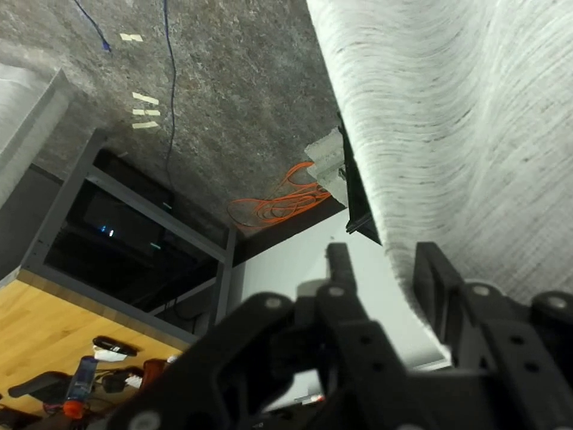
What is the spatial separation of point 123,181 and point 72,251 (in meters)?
0.413

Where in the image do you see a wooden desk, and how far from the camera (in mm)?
[35, 323], 1892 mm

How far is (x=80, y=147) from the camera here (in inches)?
86.34

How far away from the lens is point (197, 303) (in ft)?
8.707

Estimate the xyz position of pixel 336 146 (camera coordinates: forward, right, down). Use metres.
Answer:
(2.013, 0.230, -0.315)

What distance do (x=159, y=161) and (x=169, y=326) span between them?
2.698 feet

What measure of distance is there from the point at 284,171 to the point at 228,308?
0.888m

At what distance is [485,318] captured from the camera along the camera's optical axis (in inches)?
4.25

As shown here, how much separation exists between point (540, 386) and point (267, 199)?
2366mm

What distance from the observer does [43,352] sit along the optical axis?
213.4 centimetres

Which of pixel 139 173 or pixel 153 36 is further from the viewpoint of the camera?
pixel 139 173

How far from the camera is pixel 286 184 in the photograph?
7.621 ft

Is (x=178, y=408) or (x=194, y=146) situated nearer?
(x=178, y=408)

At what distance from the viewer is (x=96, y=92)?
193.5 cm

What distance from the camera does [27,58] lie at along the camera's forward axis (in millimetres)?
1819

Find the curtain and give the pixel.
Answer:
[422, 120]

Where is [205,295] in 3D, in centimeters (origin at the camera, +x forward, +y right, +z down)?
(264.6, -48.4, 48.3)

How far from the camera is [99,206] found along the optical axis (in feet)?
6.899

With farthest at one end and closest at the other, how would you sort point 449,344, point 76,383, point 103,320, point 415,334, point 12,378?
1. point 12,378
2. point 76,383
3. point 103,320
4. point 415,334
5. point 449,344
